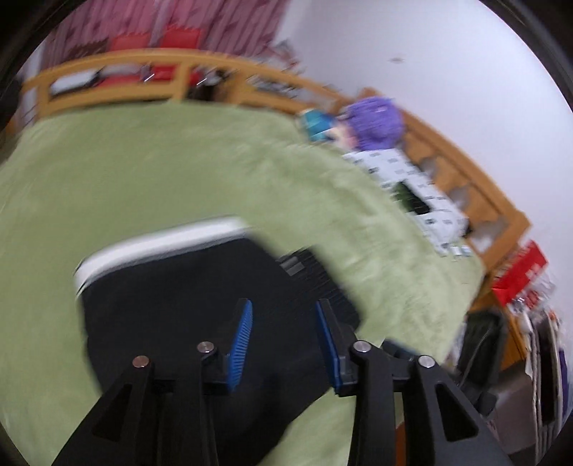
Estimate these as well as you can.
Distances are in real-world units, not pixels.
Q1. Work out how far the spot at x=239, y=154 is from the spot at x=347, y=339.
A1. about 0.645 m

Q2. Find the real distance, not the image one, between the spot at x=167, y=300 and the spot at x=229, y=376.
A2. about 0.201 m

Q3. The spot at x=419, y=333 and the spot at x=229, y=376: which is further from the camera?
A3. the spot at x=419, y=333

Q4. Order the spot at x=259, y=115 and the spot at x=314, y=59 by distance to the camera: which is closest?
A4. the spot at x=259, y=115

